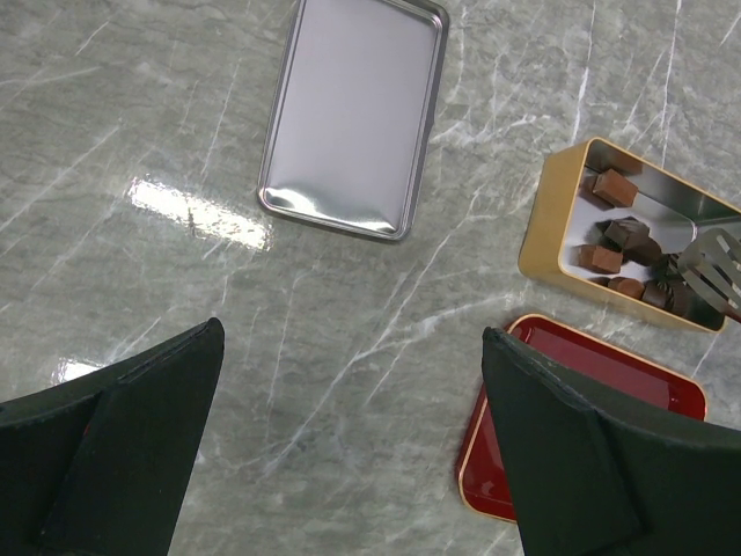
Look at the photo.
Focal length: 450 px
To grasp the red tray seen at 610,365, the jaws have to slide right.
